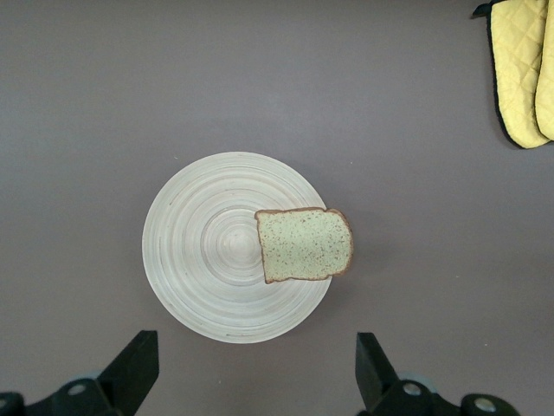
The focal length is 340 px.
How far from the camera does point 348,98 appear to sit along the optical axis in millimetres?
526

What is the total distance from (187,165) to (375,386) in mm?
483

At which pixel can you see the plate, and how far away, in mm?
(228, 246), 547 mm

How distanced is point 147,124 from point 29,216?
0.821 feet

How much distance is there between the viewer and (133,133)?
536 millimetres

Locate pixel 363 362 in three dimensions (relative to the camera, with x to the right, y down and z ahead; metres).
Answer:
(0.034, 0.061, 0.136)

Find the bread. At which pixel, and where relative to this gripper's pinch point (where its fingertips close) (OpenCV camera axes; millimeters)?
(305, 244), offset (48, -13, 339)

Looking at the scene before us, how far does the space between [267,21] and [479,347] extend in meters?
0.63

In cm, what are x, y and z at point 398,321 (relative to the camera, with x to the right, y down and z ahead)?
(19.9, 18.3, 55.8)

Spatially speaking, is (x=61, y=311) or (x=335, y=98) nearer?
(x=335, y=98)

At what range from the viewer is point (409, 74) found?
521 millimetres

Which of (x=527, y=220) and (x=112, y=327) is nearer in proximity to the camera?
(x=527, y=220)

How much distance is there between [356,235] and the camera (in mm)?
548

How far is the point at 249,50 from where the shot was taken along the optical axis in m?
0.52

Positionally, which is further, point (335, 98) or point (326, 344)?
point (326, 344)

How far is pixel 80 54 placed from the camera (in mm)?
523

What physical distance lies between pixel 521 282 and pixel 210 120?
1.867 ft

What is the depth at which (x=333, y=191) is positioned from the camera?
54.3 centimetres

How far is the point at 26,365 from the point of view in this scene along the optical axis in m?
0.57
